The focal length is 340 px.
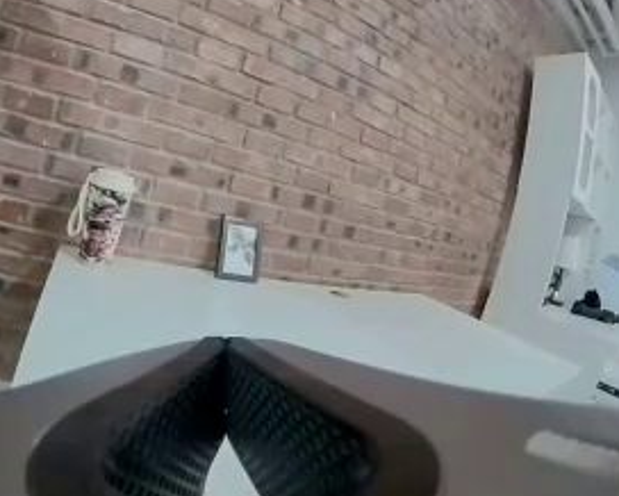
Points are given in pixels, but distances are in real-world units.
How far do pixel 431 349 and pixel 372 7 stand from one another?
0.91 meters

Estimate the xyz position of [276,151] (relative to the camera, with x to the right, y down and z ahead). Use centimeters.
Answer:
(-7.6, -23.8, 82.9)

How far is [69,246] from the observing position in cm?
60.4

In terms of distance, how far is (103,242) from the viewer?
0.56 m

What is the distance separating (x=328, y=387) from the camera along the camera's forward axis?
8.6cm

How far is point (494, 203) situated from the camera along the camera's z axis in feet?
5.02

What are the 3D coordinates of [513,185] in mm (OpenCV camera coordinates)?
(987, -261, 1608)

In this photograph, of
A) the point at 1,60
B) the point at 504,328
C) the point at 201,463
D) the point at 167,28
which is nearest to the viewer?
the point at 201,463

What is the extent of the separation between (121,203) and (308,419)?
590mm

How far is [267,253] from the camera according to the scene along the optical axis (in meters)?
0.90

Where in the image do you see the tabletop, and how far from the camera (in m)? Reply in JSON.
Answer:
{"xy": [397, 333], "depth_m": 0.802}

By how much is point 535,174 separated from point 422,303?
2.776 ft

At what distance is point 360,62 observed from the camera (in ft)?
2.97

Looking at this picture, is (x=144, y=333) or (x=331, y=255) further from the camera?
(x=331, y=255)

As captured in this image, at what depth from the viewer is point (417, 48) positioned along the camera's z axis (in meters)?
1.02

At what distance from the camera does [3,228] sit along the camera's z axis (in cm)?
52.1

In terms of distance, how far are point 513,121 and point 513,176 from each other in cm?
25.3

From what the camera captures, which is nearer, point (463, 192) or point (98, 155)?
point (98, 155)
